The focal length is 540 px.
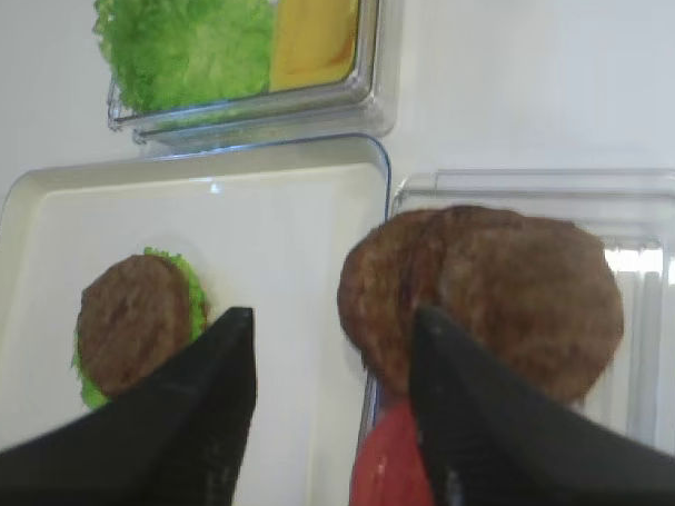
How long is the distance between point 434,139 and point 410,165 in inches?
0.84

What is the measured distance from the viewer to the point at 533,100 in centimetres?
31.6

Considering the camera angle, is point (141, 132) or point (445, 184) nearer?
point (445, 184)

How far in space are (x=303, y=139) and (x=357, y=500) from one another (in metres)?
0.214

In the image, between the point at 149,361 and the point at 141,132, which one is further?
the point at 141,132

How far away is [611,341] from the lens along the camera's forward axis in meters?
0.256

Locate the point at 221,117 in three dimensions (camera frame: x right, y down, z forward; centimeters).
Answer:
(-7.7, -9.1, 36.0)

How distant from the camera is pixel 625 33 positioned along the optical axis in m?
0.302

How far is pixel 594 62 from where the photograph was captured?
30.6 centimetres

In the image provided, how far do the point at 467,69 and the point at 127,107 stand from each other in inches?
9.16

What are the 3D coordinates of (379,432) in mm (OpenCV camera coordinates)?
(20, 84, 259)

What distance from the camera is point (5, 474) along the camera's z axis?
0.180 ft

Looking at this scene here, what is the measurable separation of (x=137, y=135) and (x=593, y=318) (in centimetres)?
31.7

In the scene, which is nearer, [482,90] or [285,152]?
[482,90]

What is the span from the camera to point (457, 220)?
0.259m

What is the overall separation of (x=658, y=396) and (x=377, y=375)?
13.0 cm

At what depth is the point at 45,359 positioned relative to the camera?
17.52 inches

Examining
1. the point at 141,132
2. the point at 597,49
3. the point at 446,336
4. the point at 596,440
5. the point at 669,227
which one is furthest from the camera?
the point at 141,132

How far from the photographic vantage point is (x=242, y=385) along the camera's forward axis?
0.108m

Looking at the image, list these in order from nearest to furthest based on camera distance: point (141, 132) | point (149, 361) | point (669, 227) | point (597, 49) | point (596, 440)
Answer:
point (596, 440)
point (669, 227)
point (597, 49)
point (149, 361)
point (141, 132)

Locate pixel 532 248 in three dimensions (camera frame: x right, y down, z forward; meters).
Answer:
(0.090, -0.002, 0.252)

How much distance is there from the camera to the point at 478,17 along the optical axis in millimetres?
346

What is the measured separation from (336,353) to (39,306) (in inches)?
11.19
